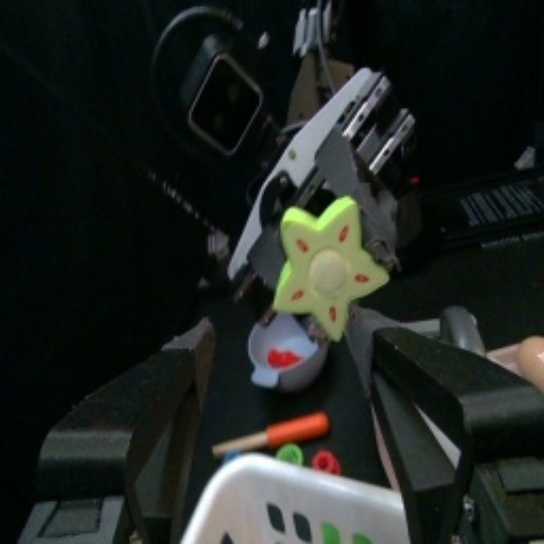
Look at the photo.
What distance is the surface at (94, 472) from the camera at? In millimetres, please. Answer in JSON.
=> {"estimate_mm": 69}
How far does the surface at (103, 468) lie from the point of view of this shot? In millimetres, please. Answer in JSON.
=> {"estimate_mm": 69}
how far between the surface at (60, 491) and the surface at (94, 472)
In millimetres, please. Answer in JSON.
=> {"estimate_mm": 8}
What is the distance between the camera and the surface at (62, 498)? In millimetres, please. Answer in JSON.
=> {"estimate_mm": 69}
